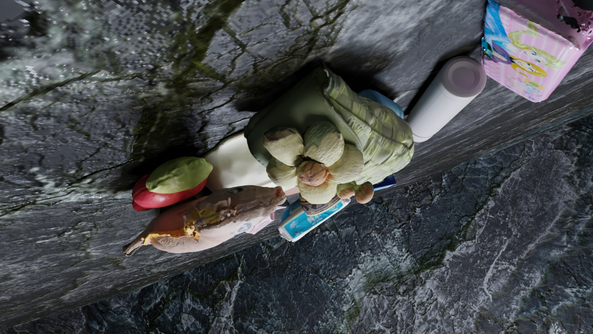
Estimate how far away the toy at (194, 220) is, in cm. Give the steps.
Opposite edges: (123, 248), (286, 196)
Actual size ≈ 18.9 cm
Size in pixels = √((286 − 123)² + (248 − 196)²) = 171 px
Focal length ≈ 430 px
Distance = focal length × actual size ÷ size in pixels = 430 × 18.9 ÷ 171 = 47.5 cm
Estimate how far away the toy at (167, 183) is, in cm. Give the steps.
Opposite edges: (131, 197), (213, 167)
Actual size ≈ 10.2 cm
Size in pixels = √((213 − 131)² + (197 − 167)²) = 87 px
Distance = focal length × actual size ÷ size in pixels = 430 × 10.2 ÷ 87 = 50.4 cm
